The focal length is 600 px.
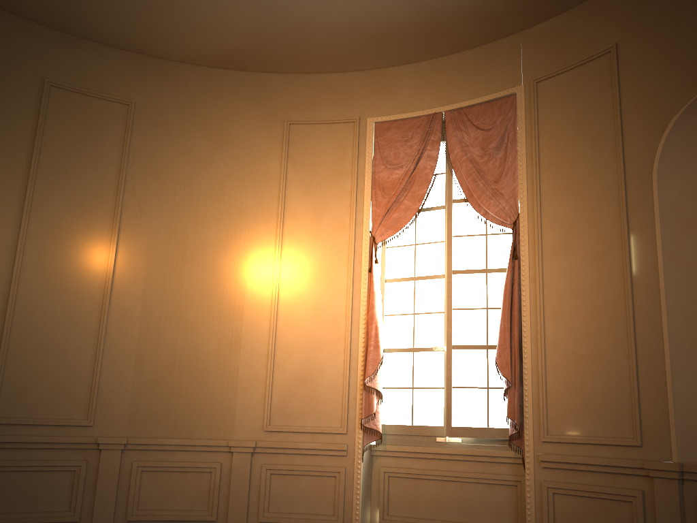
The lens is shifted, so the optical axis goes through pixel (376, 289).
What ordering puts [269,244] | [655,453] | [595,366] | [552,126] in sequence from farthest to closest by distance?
1. [269,244]
2. [552,126]
3. [595,366]
4. [655,453]

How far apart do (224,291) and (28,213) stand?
5.38ft

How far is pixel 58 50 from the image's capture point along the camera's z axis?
5.14 m

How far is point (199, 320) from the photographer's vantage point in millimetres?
5147

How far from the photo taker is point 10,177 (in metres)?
4.78

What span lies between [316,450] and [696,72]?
3.82m

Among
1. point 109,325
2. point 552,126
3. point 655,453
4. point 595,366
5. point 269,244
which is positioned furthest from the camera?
point 269,244

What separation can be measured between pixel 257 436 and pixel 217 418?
0.36 metres

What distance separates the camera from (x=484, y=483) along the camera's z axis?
4.64m

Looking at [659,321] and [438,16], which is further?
[438,16]

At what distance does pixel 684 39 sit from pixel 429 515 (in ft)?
12.6

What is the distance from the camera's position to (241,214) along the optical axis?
17.7 feet

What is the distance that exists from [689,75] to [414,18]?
7.05 feet

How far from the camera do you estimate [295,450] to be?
493 cm

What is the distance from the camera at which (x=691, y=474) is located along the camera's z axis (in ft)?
11.3

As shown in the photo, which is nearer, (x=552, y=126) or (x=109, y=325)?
(x=552, y=126)

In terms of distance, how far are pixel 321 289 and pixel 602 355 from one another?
92.6 inches

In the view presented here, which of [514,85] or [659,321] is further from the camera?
[514,85]

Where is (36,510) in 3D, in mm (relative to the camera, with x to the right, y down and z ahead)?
(-2535, 1647, 4501)

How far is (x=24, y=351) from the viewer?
464cm

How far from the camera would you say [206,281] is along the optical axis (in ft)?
17.1

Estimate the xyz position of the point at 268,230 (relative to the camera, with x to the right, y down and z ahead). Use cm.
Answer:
(-96, -52, 537)

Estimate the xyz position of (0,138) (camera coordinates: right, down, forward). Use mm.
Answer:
(-2978, -1194, 4781)
